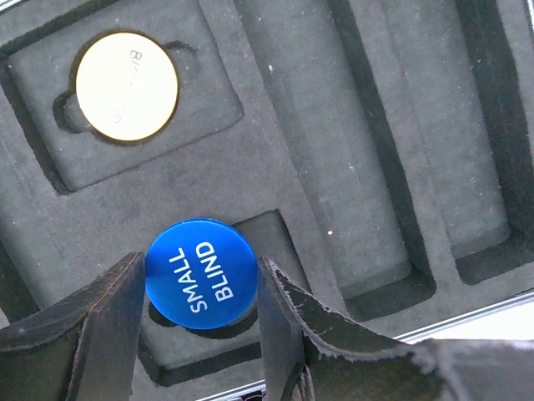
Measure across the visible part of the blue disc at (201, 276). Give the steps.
True size ≈ 4.4 cm
Opposite edges: (201, 218), (201, 328)
Size in pixels = 328 - 218 = 110 px
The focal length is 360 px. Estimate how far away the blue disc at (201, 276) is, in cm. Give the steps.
Depth = focal length · true size / size in pixels = 360 · 4.4 / 110 = 14.4 cm
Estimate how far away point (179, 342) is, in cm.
18.9
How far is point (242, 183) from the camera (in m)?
0.157
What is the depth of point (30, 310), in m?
0.193
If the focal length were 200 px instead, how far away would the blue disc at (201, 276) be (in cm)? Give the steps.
Depth = focal length · true size / size in pixels = 200 · 4.4 / 110 = 8.0 cm
